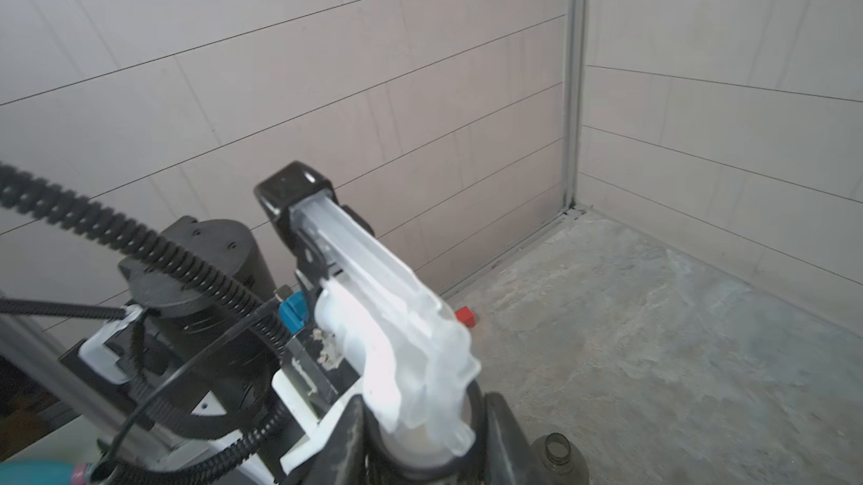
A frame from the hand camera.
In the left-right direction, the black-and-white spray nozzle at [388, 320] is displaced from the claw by 1 cm left.
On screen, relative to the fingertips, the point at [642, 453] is lower.
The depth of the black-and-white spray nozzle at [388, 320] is 8 cm.
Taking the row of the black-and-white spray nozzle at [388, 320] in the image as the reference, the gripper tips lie below it.
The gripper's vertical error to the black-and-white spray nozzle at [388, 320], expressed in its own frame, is 3 cm up.
